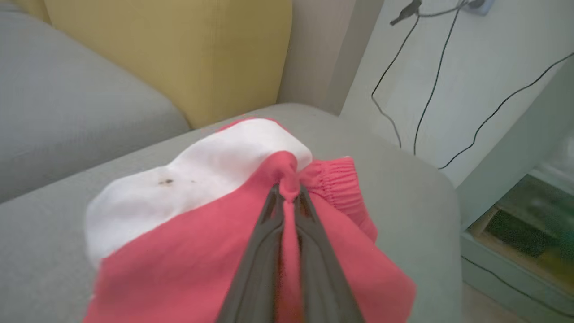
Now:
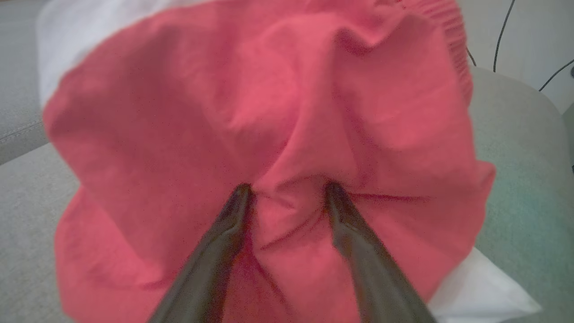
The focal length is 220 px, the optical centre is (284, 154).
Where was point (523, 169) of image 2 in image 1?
[423, 267]
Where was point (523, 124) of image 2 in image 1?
[428, 221]
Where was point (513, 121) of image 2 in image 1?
[422, 217]
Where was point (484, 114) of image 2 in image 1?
[402, 209]
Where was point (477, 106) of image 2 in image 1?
[398, 200]
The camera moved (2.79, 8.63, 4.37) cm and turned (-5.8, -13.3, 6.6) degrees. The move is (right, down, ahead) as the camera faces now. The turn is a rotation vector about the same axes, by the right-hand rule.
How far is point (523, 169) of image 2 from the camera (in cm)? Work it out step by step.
Same point in image 1: (423, 267)
Lens distortion: too large to triangulate
Depth by eye ≈ 21.3 cm
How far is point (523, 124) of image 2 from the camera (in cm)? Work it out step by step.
Same point in image 1: (428, 221)
Lens distortion: too large to triangulate
Depth by eye ≈ 27.2 cm
